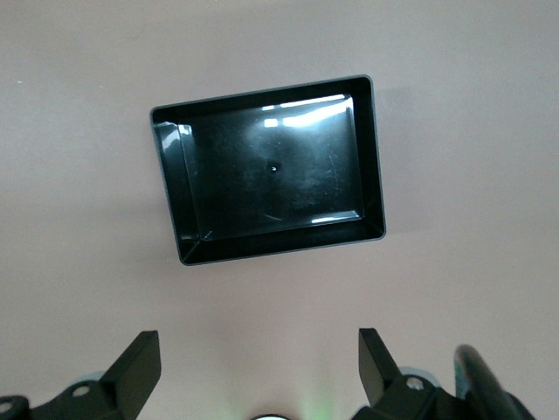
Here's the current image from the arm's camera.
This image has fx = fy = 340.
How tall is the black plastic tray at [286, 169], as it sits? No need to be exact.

about 3 in

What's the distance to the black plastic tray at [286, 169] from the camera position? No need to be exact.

about 23 in

